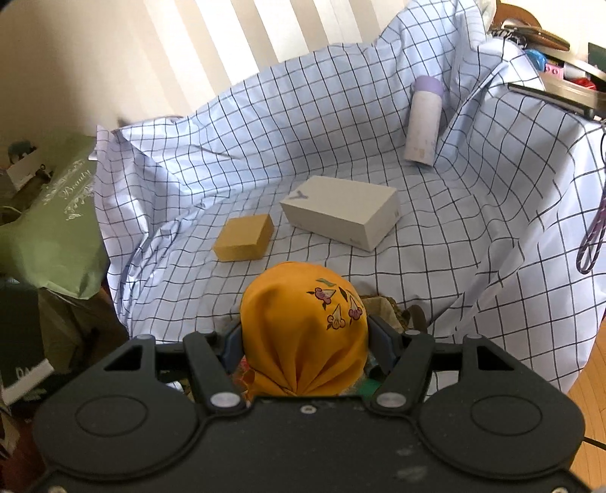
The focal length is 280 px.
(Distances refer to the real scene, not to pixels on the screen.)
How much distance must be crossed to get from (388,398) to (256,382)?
69 mm

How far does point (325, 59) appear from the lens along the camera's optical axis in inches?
19.65

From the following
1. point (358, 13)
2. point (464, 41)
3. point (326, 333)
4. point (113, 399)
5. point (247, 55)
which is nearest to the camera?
point (113, 399)

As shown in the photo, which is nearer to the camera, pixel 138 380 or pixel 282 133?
pixel 138 380

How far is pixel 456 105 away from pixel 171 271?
0.633m

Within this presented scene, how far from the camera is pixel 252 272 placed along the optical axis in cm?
44.0

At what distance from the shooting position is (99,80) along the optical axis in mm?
534

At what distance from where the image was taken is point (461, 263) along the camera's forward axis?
1.071 ft

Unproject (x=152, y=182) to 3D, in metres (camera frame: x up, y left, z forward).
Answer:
(0.166, 0.397, 0.615)

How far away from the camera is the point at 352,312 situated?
11.5 centimetres

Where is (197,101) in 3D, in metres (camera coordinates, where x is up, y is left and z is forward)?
(0.374, 0.288, 0.607)

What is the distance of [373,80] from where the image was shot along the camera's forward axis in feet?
1.649

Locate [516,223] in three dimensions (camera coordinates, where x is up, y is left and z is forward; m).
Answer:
(0.031, -0.256, 0.285)

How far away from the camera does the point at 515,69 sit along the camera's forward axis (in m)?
0.273

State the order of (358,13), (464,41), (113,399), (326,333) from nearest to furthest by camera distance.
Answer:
(113,399) → (326,333) → (464,41) → (358,13)

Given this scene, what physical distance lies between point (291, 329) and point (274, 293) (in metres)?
0.016

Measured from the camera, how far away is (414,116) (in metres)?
0.475

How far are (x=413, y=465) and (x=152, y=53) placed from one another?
83.6cm

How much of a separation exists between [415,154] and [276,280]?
458mm

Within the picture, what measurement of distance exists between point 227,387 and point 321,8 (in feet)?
2.315

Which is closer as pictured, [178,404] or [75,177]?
[178,404]

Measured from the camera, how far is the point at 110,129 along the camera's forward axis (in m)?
0.633
